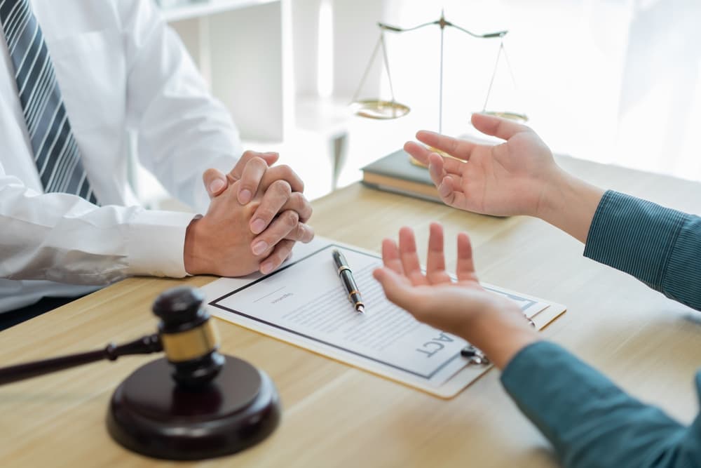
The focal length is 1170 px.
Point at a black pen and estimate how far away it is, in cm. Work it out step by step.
Pixel: (348, 281)
Opposite edges: (334, 249), (362, 313)
Size in pixels = √((362 - 334)² + (313 - 249)²) = 70 px
True size ≈ 6.0 cm
Depth = focal length × true size / size in pixels = 1170 × 6.0 / 70 = 100.3 cm
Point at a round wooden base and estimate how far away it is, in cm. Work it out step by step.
Pixel: (193, 412)
Opposite edges: (107, 417), (280, 406)
Size in pixels = √((280 - 107)² + (417 - 406)²) = 173 px
True size ≈ 12.2 cm
Depth = focal length × true size / size in pixels = 1170 × 12.2 / 173 = 82.5 cm
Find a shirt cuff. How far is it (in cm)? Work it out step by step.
Pixel: (634, 236)
Opposite edges: (594, 217), (670, 252)
Size in pixels = √((670 - 594)² + (252 - 217)²) = 84 px
True size ≈ 7.4 cm
Depth = focal length × true size / size in pixels = 1170 × 7.4 / 84 = 103.1 cm
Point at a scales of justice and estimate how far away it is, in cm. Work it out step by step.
Pixel: (404, 109)
Opposite edges: (356, 90), (509, 63)
Size in pixels = √((509 - 356)² + (90 - 63)²) = 155 px
True size ≈ 18.1 cm
Depth = focal length × true size / size in pixels = 1170 × 18.1 / 155 = 136.6 cm
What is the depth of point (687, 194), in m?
1.257
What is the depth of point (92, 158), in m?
1.360
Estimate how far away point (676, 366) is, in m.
0.923
